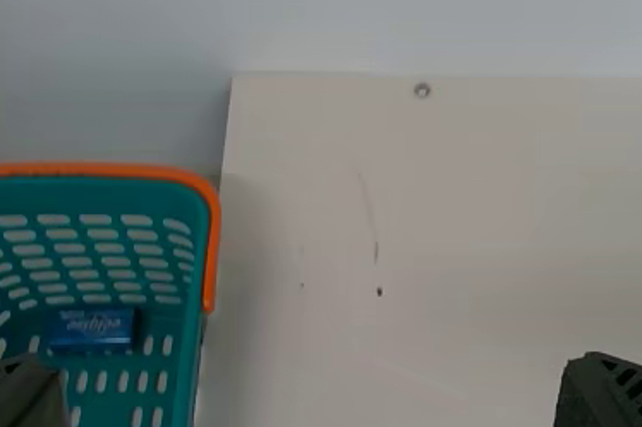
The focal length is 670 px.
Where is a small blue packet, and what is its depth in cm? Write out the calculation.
Pixel: (86, 328)
Endpoints: (47, 329), (134, 329)
Apparent span = 134 - 47 = 87 px
Actual span ≈ 8.3 cm
Depth = focal length × actual span / apparent span = 670 × 8.3 / 87 = 63.9 cm
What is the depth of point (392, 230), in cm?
52.6
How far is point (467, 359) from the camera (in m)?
0.478
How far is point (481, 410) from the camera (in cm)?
46.0
